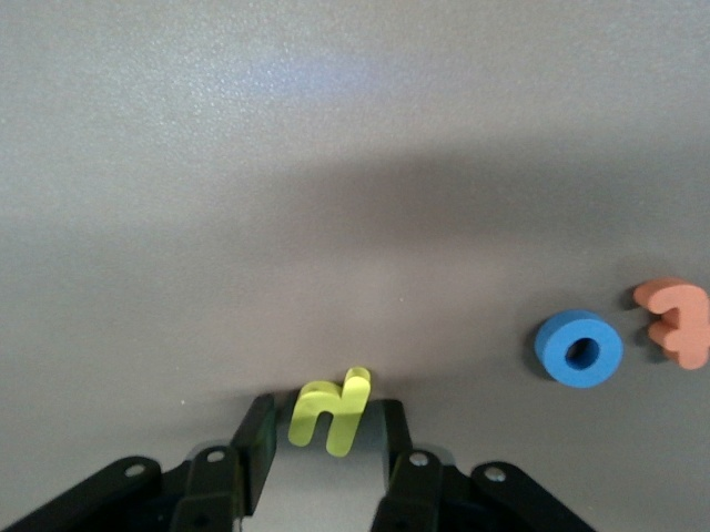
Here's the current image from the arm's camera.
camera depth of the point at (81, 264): 14.5 cm
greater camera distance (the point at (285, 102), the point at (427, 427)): The point at (427, 427)
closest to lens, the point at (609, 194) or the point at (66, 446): The point at (609, 194)
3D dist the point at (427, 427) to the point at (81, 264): 13.4 cm
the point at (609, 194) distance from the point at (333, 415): 11.3 cm
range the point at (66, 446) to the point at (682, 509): 23.7 cm
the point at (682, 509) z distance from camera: 16.0 cm
